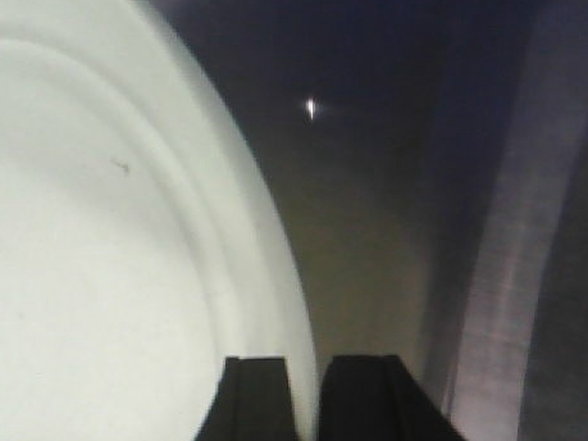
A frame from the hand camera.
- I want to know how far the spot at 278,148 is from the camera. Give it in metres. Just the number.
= 0.268
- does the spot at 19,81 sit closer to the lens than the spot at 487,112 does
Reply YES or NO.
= YES
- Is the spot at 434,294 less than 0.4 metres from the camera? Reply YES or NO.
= YES
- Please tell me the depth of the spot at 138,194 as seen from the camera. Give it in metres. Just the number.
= 0.134
